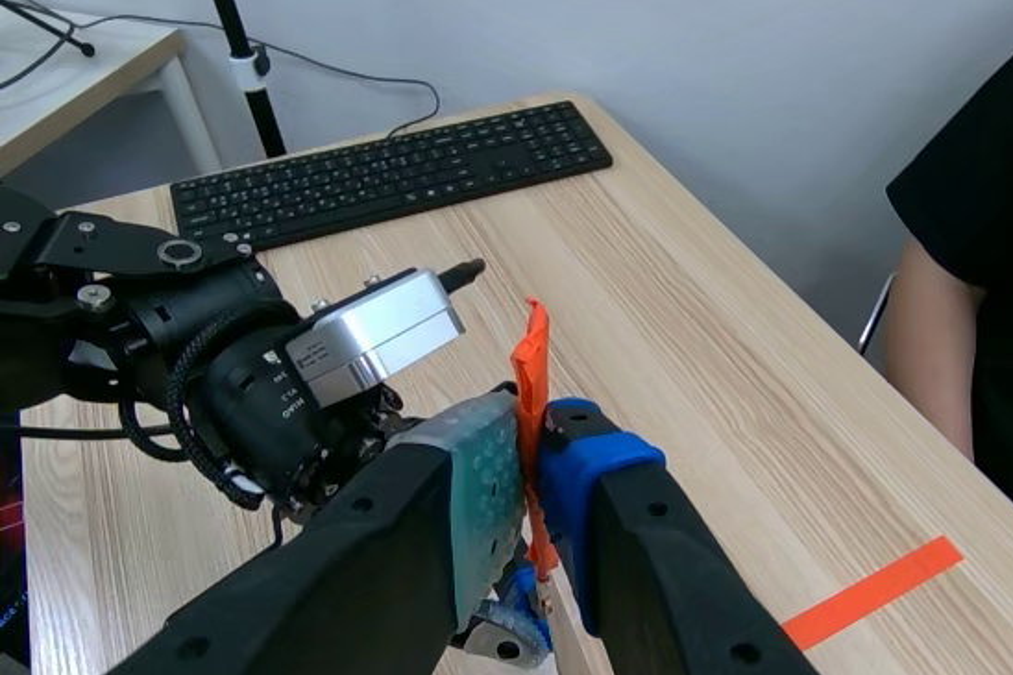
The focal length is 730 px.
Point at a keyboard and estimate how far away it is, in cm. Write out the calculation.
Position in the image: (400, 161)
Edge pixels: (178, 225), (593, 133)
Span in the image = sqrt((593 - 178)^2 + (225 - 133)^2) = 425 px
Physical span: about 42.1 cm
Distance = focal length * physical span / span in the image = 730 * 42.1 / 425 = 72.3 cm
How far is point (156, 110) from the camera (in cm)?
100.4
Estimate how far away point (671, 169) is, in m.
0.918
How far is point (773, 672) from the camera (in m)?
0.064
